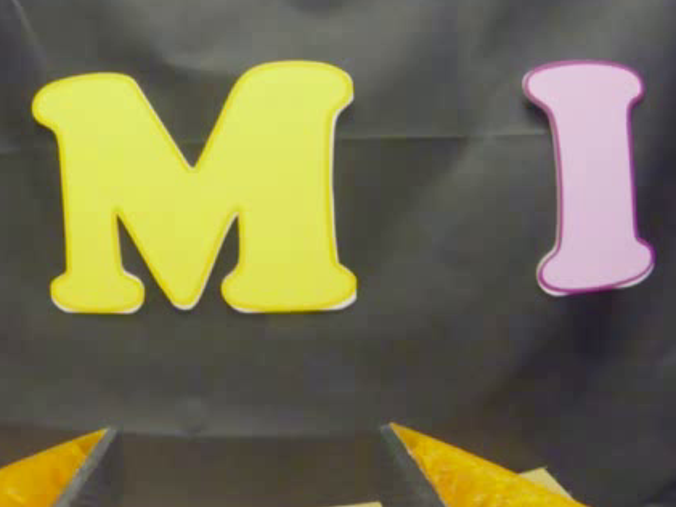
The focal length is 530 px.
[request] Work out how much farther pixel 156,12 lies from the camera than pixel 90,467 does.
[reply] 35.5 cm
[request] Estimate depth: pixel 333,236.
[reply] 54.5 cm
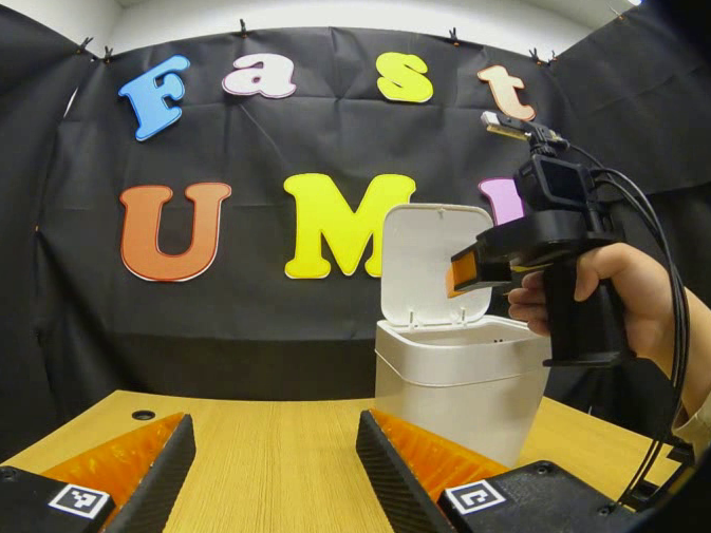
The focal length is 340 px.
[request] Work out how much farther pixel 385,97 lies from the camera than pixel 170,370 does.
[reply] 21.8 cm
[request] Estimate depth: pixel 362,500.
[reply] 36.0 cm
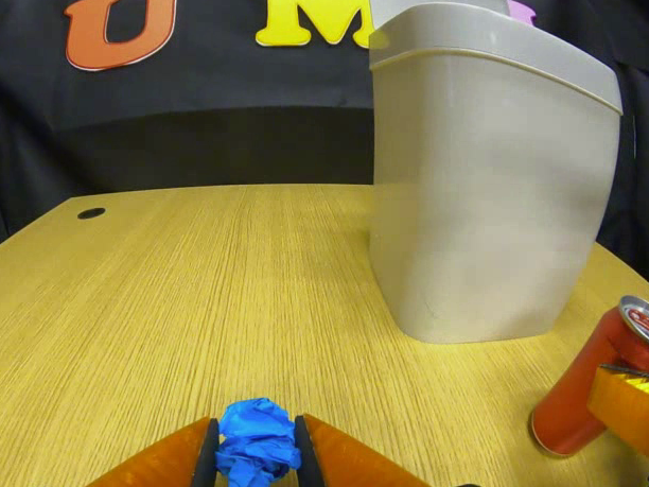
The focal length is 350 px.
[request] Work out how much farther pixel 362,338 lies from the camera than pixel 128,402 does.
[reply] 9.1 cm
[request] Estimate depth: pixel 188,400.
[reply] 19.4 cm
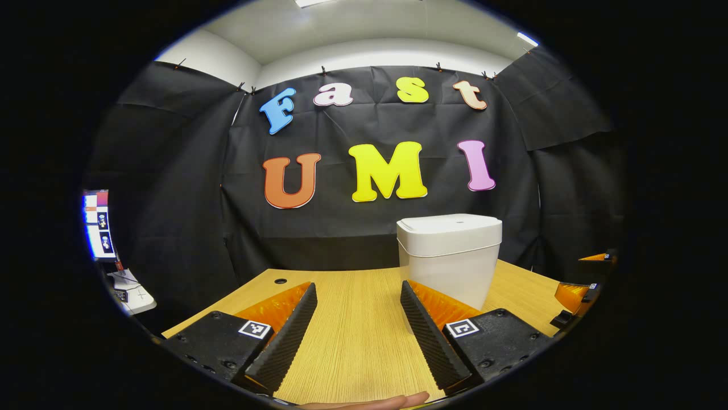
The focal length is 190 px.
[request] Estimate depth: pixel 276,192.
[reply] 78.9 cm
